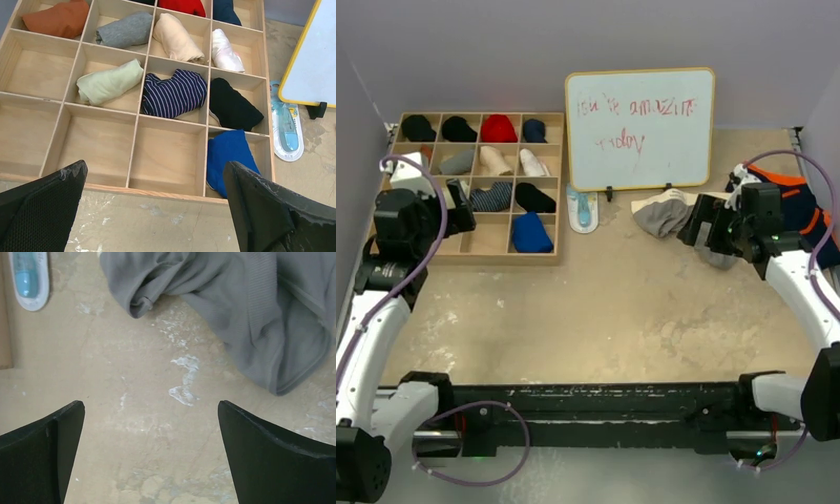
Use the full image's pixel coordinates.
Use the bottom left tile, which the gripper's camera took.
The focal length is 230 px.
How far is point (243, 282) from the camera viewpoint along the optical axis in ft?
0.69

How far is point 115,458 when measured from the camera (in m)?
0.32

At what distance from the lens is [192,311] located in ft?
0.84

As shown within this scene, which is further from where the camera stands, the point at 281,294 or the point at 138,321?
the point at 138,321

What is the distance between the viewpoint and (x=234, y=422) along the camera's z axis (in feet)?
0.40

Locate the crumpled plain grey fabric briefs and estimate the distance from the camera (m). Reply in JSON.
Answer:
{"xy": [262, 310], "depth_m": 0.191}

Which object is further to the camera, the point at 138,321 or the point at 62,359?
the point at 62,359

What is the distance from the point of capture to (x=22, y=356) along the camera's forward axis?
34.9cm

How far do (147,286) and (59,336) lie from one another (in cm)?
15.9

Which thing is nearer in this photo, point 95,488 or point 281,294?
point 281,294

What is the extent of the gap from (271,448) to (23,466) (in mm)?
90

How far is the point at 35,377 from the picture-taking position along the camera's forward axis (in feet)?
1.13

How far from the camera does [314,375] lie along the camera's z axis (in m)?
0.23

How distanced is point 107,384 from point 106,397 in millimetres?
19

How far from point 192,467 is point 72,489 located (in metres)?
0.21

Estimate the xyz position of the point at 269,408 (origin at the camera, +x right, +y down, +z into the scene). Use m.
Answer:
(0.105, 0.032, 0.245)

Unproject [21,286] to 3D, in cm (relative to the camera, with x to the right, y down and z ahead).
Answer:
(-20.3, -12.7, 30.3)

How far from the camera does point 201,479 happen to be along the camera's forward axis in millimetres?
281
